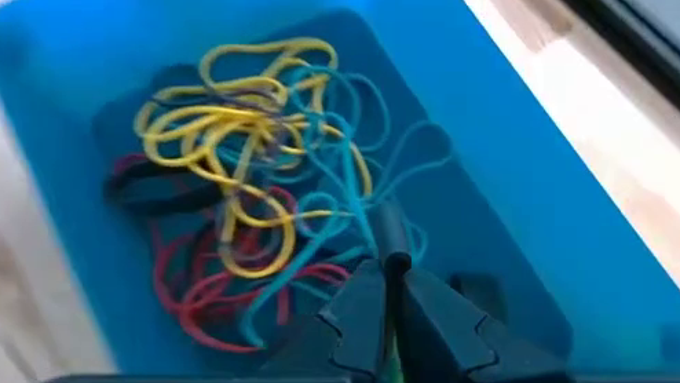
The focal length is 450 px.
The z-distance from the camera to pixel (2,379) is 19.6 cm.
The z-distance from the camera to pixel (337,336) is 6.8 cm.
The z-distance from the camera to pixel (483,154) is 22.8 cm.
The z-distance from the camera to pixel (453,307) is 7.8 cm.
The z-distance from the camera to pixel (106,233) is 19.0 cm.
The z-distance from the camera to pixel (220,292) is 19.5 cm.
